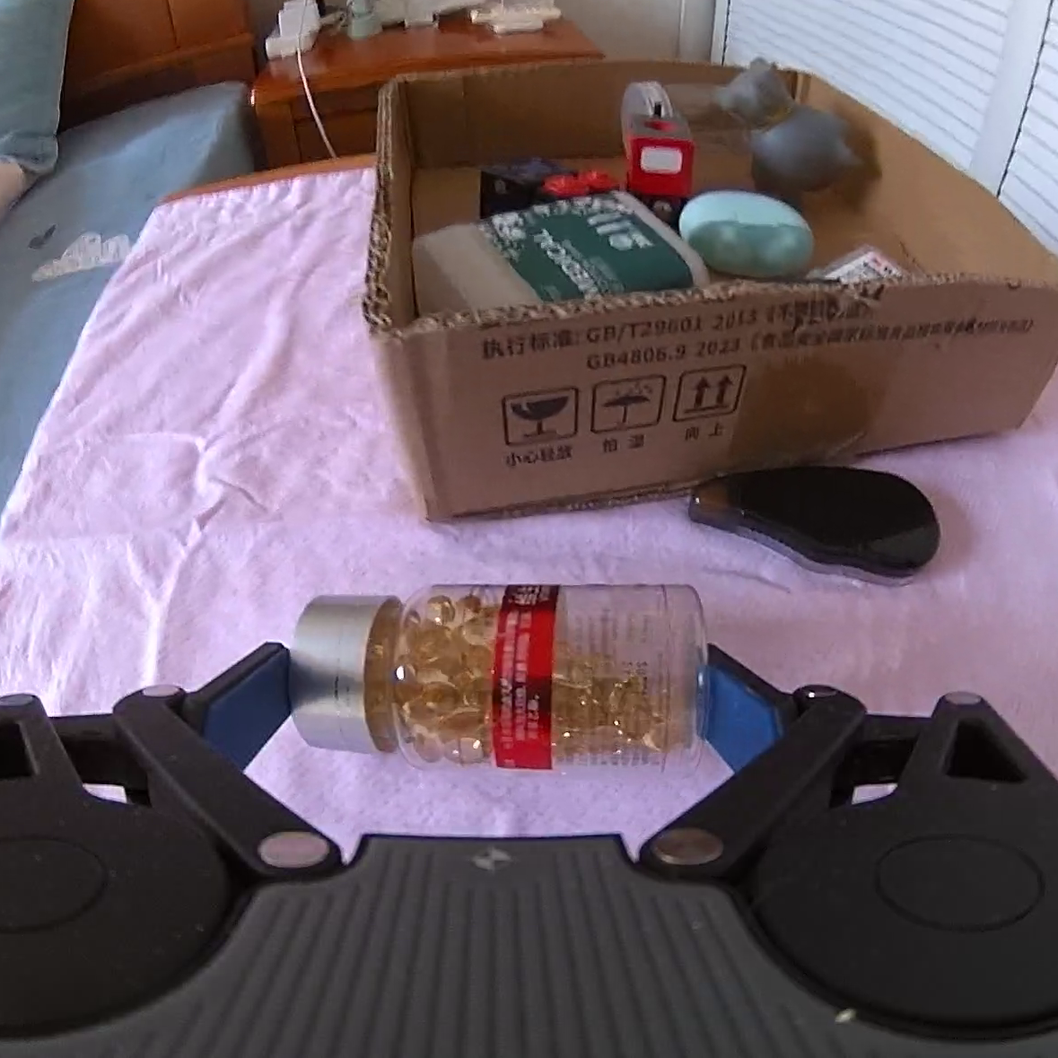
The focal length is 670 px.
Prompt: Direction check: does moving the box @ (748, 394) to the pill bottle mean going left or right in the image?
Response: left

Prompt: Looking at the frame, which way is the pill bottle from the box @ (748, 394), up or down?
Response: down

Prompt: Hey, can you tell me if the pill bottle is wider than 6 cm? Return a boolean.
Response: false

